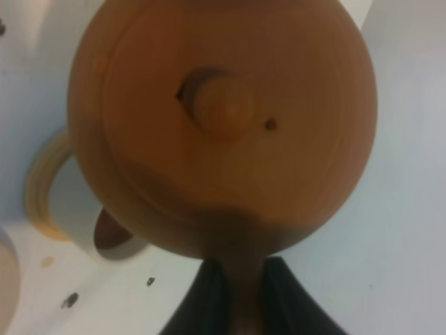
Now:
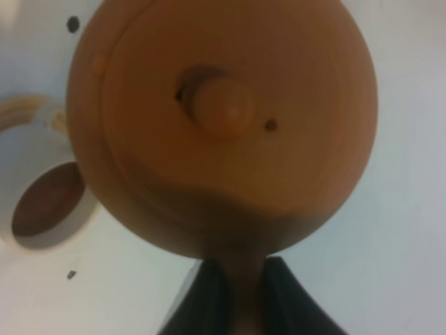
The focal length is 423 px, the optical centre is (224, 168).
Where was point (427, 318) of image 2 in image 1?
out of view
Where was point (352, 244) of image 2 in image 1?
[431, 233]
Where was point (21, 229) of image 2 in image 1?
[102, 242]
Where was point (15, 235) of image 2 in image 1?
[97, 248]
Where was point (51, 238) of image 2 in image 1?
[129, 248]
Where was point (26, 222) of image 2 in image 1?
[105, 235]
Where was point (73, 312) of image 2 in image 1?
[155, 317]
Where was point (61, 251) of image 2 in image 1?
[139, 260]
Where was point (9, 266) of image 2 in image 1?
[94, 278]
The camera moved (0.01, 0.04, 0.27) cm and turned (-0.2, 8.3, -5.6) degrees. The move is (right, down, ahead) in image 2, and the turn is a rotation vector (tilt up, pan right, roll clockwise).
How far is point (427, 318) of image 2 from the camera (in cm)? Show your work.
Same point in image 1: out of view, so can't triangulate
Depth by eye ≈ 48.1 cm
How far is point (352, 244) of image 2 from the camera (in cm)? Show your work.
Same point in image 1: (431, 233)
Lens distortion: small
With the camera's turn undone = (431, 233) rotated by (0.2, -8.3, 5.6) degrees = (353, 244)
Shift in x = 353 - 352 = 1 px, too small to triangulate
Depth by eye ≈ 45.5 cm
